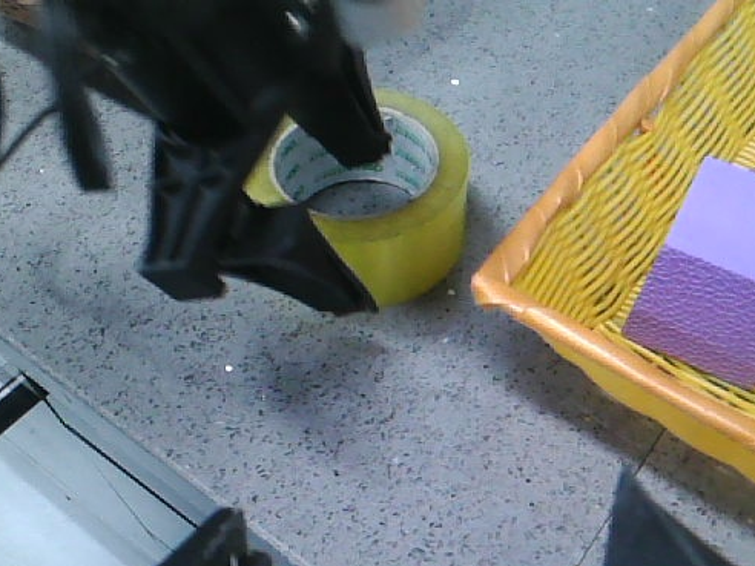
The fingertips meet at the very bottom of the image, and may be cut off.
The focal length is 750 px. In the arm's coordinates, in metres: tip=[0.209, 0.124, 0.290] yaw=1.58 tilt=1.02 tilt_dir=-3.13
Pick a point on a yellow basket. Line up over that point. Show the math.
Yellow basket: pixel (751, 91)
Where the gripper would land: below the image
Offset right in the image ~ 0.182 m
Offset up in the image ~ 0.329 m
Image right, in the arm's axes = (cos(yaw), sin(yaw)) = (cos(1.58), sin(1.58)) = (-0.009, 1.000)
Image up, in the arm's axes = (-sin(yaw), cos(yaw)) = (-1.000, -0.009)
Move = offset right * image right + offset up * image up = 0.182 * (-0.009, 1.000) + 0.329 * (-1.000, -0.009) = (-0.331, 0.179) m
New position = tip + move = (0.209, 0.124) + (-0.331, 0.179) = (-0.122, 0.303) m
Distance to move = sqrt((-0.331)**2 + 0.179**2) = 0.376 m
Lined up before moving (within 0.02 m)? 0.376 >= 0.02, so no
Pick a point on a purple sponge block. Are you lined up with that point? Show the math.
Purple sponge block: pixel (734, 287)
Where the gripper would land: below the image
Offset right in the image ~ 0.116 m
Offset up in the image ~ 0.151 m
Image right, in the arm's axes = (cos(yaw), sin(yaw)) = (cos(1.58), sin(1.58)) = (-0.009, 1.000)
Image up, in the arm's axes = (-sin(yaw), cos(yaw)) = (-1.000, -0.009)
Move = offset right * image right + offset up * image up = 0.116 * (-0.009, 1.000) + 0.151 * (-1.000, -0.009) = (-0.152, 0.115) m
New position = tip + move = (0.209, 0.124) + (-0.152, 0.115) = (0.057, 0.239) m
Distance to move = sqrt((-0.152)**2 + 0.115**2) = 0.191 m
Lined up (within 0.02 m)? 0.191 >= 0.02, so no
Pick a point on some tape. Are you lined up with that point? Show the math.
Tape: pixel (399, 252)
Where the gripper would land: below the image
Offset right in the image ~ -0.013 m
Offset up in the image ~ 0.201 m
Image right, in the arm's axes = (cos(yaw), sin(yaw)) = (cos(1.58), sin(1.58)) = (-0.009, 1.000)
Image up, in the arm's axes = (-sin(yaw), cos(yaw)) = (-1.000, -0.009)
Move = offset right * image right + offset up * image up = -0.013 * (-0.009, 1.000) + 0.201 * (-1.000, -0.009) = (-0.201, -0.015) m
New position = tip + move = (0.209, 0.124) + (-0.201, -0.015) = (0.008, 0.109) m
Distance to move = sqrt((-0.201)**2 + (-0.015)**2) = 0.202 m
Lined up (within 0.02 m)? 0.202 >= 0.02, so no
